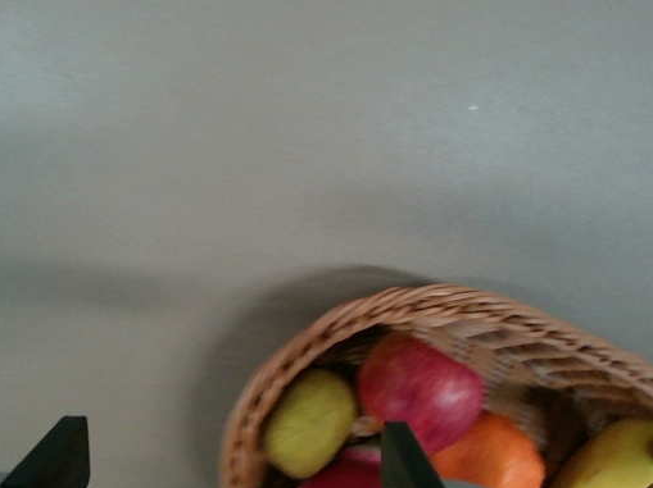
1. Does the apple lie closer than 35 centimetres to the tips of the claw? (Y/N)
Y
